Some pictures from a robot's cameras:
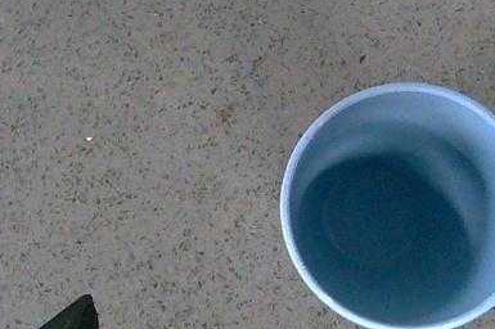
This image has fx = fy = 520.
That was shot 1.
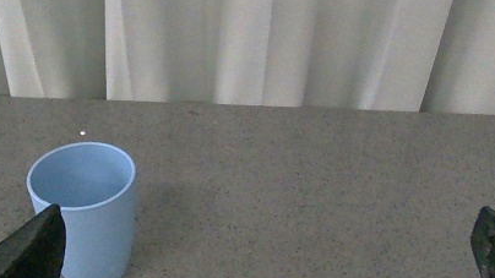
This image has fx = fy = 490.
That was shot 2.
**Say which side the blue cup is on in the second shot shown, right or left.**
Left

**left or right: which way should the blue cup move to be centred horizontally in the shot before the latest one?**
Left

